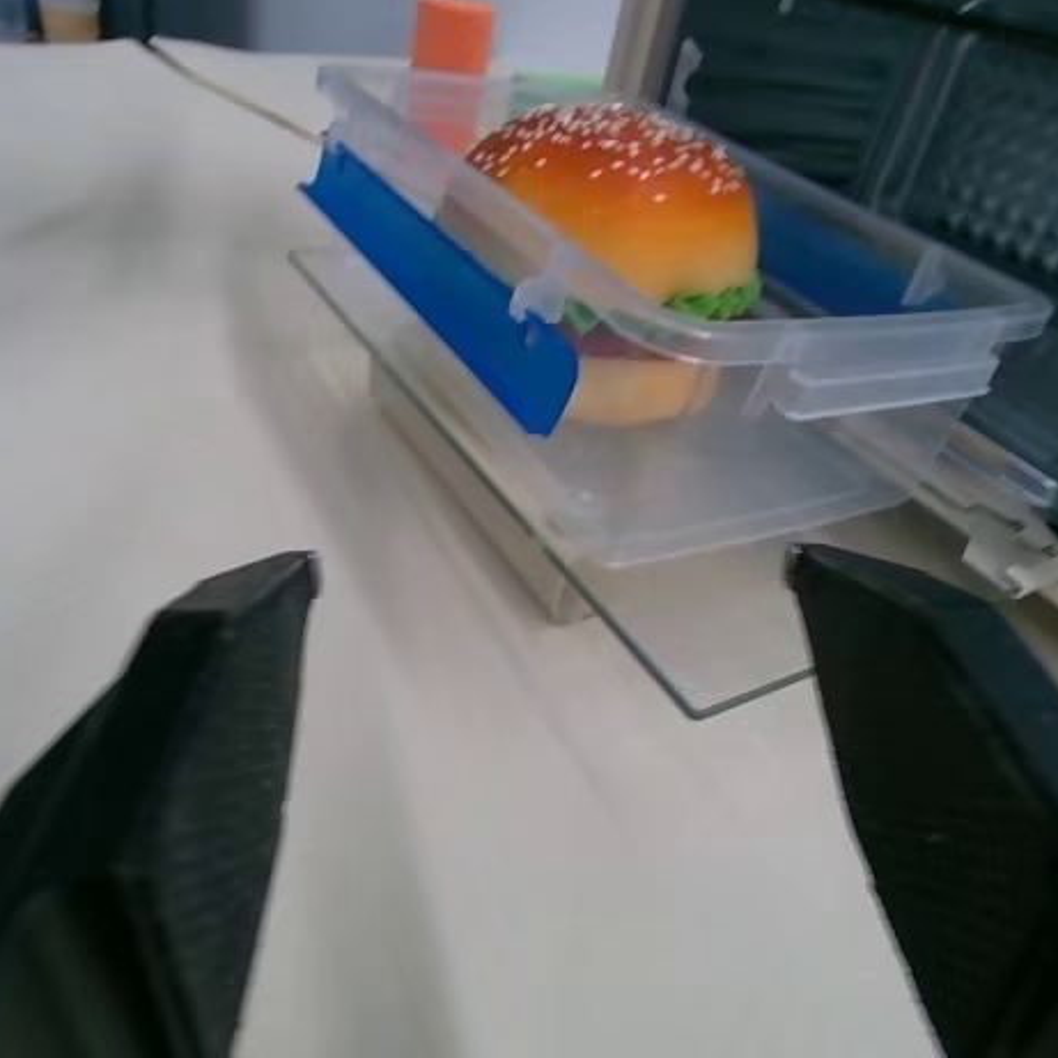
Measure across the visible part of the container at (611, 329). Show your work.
Physical span ≈ 20.8 cm
Endpoints: (308, 183), (920, 478)
Span in pixels = √((920 − 308)² + (478 − 183)²) = 679 px
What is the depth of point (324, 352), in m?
0.348
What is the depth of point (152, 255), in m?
0.397
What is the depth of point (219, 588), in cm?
8.8
